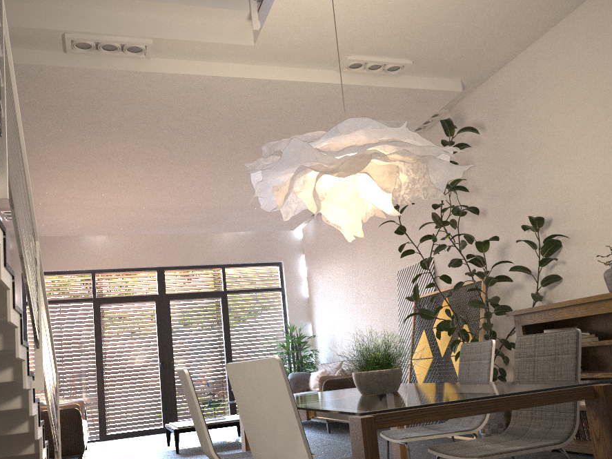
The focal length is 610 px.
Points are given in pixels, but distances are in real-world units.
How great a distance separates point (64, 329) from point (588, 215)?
852cm

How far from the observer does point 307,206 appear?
289 centimetres

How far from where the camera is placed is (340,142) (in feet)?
9.41

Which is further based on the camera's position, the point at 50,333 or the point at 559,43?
the point at 559,43

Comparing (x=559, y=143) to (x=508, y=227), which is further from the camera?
(x=508, y=227)

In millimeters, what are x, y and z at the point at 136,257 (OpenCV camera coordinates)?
(-2998, 491, 10808)

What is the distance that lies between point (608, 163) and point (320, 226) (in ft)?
21.4

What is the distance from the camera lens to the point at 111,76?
5.22 m

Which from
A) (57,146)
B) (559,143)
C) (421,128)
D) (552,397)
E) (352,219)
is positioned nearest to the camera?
(552,397)

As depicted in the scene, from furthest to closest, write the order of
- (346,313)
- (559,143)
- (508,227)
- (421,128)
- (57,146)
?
(346,313)
(421,128)
(57,146)
(508,227)
(559,143)

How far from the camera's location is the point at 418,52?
5.61m

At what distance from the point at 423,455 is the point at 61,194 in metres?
5.64

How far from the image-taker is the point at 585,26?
16.6 feet

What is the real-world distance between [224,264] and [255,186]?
8.46 meters

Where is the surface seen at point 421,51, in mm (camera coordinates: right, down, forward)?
(1031, -1585, 5591)

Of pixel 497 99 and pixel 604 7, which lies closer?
pixel 604 7

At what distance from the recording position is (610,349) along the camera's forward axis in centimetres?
473

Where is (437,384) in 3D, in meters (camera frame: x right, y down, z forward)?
(0.69, 0.81, 3.14)

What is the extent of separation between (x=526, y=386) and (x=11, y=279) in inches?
102

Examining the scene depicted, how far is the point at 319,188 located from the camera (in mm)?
3197

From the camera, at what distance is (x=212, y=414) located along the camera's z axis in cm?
1072

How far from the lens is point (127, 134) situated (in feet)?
21.1

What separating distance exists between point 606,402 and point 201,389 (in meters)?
9.39
